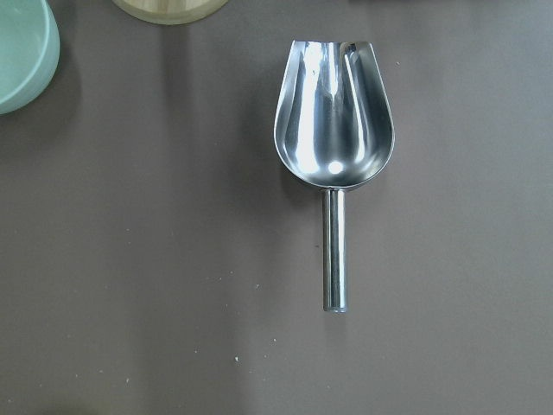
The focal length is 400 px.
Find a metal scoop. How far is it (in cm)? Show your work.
Pixel: (335, 130)
Opposite edges: (330, 310), (336, 42)
Span in pixels = sqrt((336 - 330)^2 + (310 - 42)^2) = 268 px
Real span ≈ 23.4 cm
Depth = focal length * real span / span in pixels = 400 * 23.4 / 268 = 34.9 cm
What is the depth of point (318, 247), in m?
0.358
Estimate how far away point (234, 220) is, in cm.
36.0
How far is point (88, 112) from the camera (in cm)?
36.9
